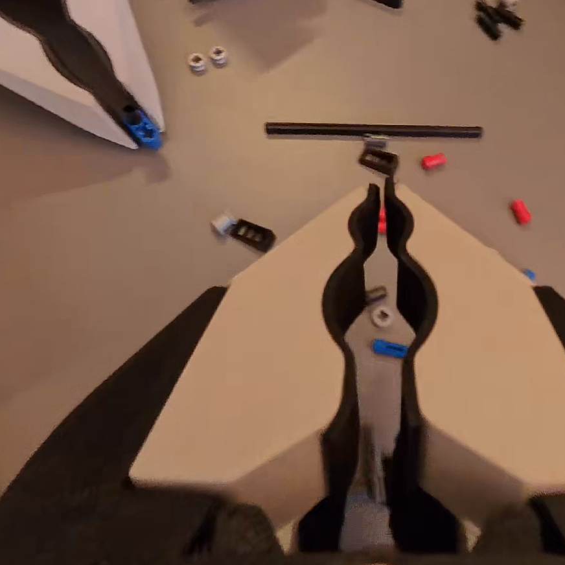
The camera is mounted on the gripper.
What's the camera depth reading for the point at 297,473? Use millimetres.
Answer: About 71 mm.
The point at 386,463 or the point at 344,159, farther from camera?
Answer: The point at 344,159, I'd say.
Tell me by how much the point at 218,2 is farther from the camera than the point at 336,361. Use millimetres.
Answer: 171 mm farther.
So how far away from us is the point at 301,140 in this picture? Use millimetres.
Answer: It's about 225 mm away.
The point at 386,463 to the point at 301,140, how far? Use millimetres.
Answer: Around 134 mm, point to point.
